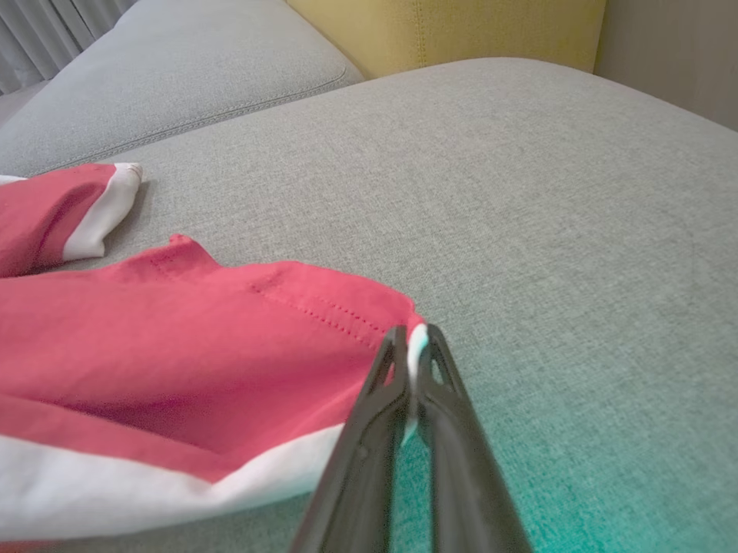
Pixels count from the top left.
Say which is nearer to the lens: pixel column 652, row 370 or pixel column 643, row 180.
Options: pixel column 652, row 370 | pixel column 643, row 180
pixel column 652, row 370

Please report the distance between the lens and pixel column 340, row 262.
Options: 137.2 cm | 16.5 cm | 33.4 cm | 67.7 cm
16.5 cm

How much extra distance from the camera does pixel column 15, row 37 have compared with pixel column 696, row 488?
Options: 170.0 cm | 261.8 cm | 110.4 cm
261.8 cm

